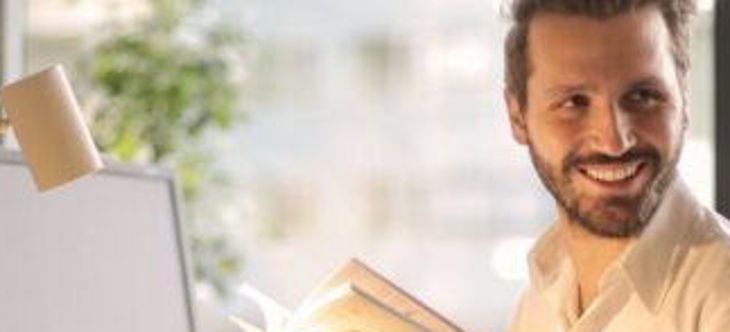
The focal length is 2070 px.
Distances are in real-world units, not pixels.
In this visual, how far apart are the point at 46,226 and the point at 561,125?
0.74 meters

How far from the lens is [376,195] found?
3.91m

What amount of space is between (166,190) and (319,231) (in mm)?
1087

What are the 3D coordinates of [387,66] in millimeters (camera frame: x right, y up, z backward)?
(43, 188, -3929)

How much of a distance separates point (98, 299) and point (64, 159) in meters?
0.59

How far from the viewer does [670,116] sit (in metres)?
2.25

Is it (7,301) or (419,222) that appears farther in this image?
(419,222)

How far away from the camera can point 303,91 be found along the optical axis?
3.99 meters

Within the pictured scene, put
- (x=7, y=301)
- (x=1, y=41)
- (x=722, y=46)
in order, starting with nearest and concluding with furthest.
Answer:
1. (x=7, y=301)
2. (x=722, y=46)
3. (x=1, y=41)

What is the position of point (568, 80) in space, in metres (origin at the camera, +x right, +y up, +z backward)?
(0.22, 0.09, -2.25)

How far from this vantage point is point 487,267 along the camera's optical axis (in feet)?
12.4

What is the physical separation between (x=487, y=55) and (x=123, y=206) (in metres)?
1.23

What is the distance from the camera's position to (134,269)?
2763 mm

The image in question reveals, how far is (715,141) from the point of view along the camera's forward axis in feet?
11.2

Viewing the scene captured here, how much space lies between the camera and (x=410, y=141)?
3.90 meters

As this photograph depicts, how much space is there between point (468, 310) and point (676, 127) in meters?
1.57

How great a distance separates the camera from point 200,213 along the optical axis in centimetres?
392

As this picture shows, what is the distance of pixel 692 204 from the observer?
2225 mm

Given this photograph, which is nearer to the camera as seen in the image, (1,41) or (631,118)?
(631,118)

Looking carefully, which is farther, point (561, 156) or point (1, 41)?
point (1, 41)

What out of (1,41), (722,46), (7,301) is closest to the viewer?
(7,301)

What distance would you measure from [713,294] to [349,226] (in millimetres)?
1895

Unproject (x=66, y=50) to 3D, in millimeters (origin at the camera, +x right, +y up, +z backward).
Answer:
(-586, 226, -4063)
